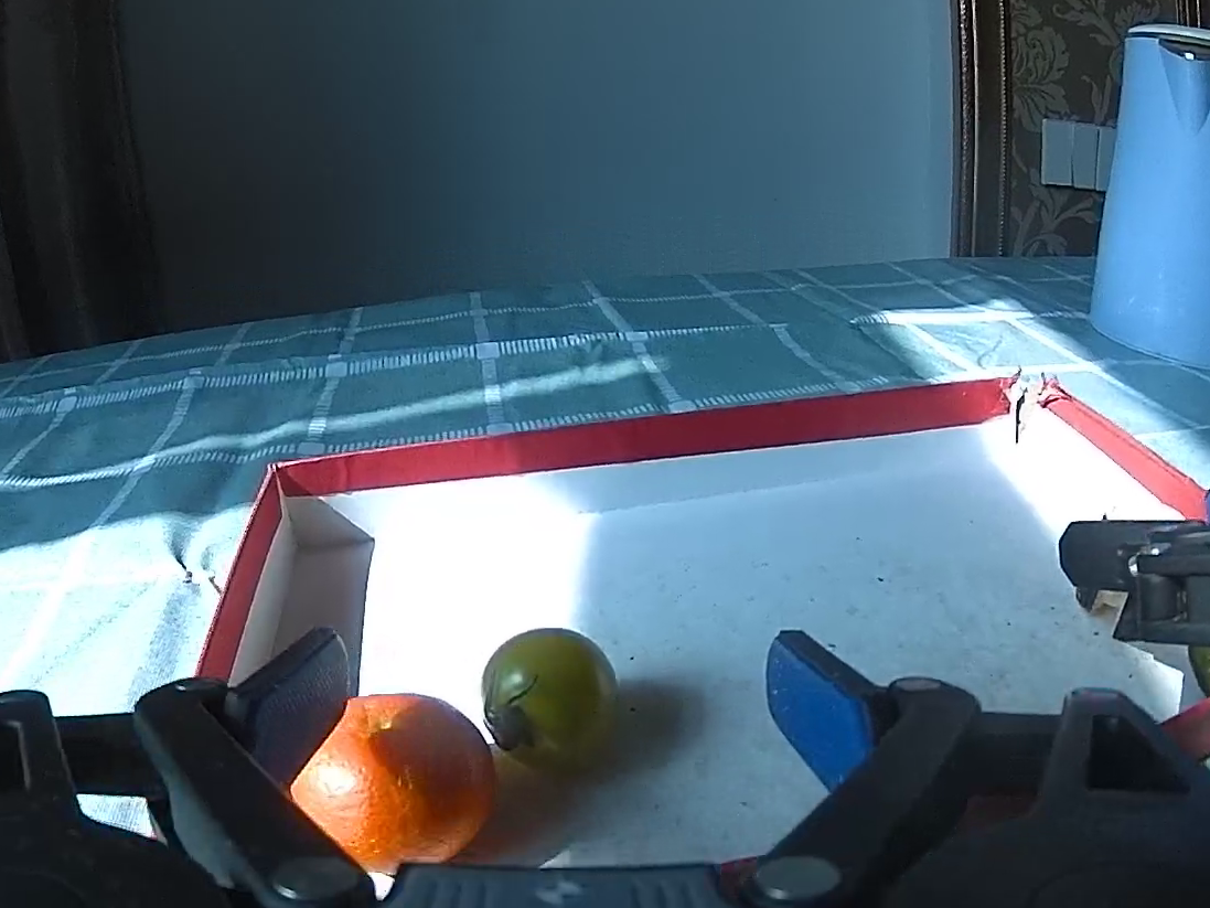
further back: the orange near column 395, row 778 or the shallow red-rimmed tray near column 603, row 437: shallow red-rimmed tray
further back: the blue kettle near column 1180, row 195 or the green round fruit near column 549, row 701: blue kettle
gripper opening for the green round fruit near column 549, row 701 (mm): 32
